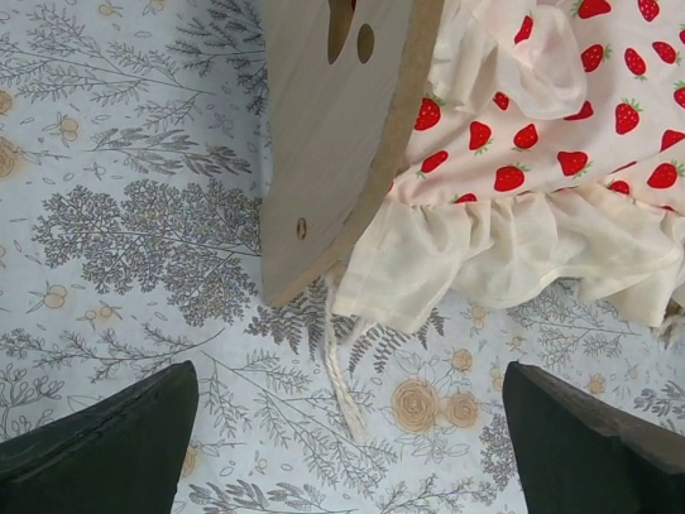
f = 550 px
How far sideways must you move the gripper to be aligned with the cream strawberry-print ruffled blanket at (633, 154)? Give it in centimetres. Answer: right: 15.8
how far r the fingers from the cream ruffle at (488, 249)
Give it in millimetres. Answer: 191
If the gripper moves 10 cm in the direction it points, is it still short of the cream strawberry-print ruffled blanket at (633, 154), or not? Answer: yes
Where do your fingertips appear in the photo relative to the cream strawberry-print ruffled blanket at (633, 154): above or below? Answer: below
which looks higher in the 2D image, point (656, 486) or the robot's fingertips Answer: the robot's fingertips
